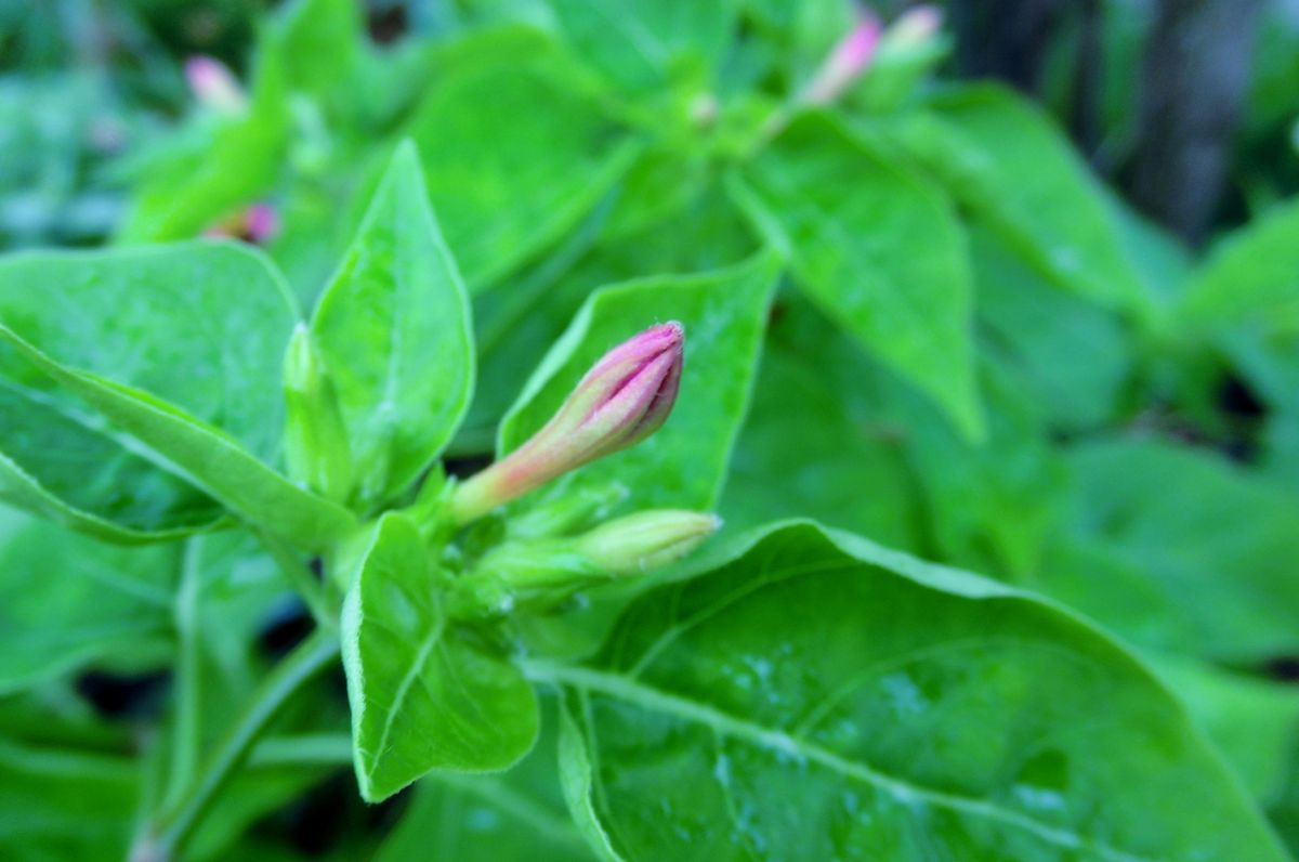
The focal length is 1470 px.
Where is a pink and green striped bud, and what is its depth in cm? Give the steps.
Position in the image: (587, 421)
Edges: (457, 523), (683, 341)
Apparent size = sqrt((683 - 457)**2 + (523 - 341)**2) = 290 px
True size ~ 2.8 cm
Depth = focal length * true size / apparent size = 1470 * 2.8 / 290 = 14.2 cm
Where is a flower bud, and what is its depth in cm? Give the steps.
Position in the image: (577, 562)
Edges: (449, 601), (720, 520)
Apparent size = sqrt((720 - 449)**2 + (601 - 520)**2) = 283 px
True size ~ 2.8 cm
Depth = focal length * true size / apparent size = 1470 * 2.8 / 283 = 14.5 cm
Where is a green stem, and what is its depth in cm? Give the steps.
Position in the image: (186, 675)
Edges: (173, 805), (191, 539)
Apparent size = sqrt((191 - 173)**2 + (805 - 539)**2) = 267 px
True size ~ 3.8 cm
Depth = focal length * true size / apparent size = 1470 * 3.8 / 267 = 20.9 cm
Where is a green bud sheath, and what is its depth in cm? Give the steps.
Position in the image: (313, 422)
Edges: (298, 324), (330, 498)
Apparent size = sqrt((330 - 298)**2 + (498 - 324)**2) = 177 px
True size ~ 1.8 cm
Depth = focal length * true size / apparent size = 1470 * 1.8 / 177 = 14.9 cm
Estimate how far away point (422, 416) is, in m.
0.163
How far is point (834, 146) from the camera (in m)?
0.230
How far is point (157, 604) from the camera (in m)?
0.210
